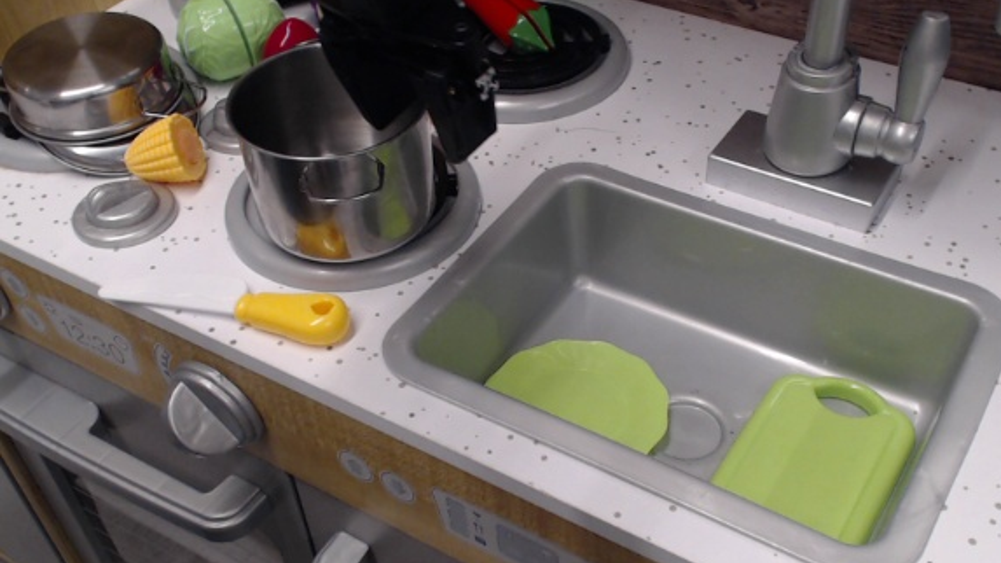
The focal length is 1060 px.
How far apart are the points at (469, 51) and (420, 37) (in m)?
0.021
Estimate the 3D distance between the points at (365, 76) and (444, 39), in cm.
7.6
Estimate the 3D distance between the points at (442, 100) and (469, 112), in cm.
2.6
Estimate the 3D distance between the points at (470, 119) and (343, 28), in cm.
6.9
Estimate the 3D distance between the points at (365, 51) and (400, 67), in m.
0.022
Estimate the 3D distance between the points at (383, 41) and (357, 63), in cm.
2.2
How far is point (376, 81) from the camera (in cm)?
48.3
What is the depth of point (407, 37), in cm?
42.2
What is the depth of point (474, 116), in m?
0.459
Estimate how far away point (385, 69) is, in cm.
48.4
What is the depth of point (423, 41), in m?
0.419
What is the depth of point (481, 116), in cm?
46.2
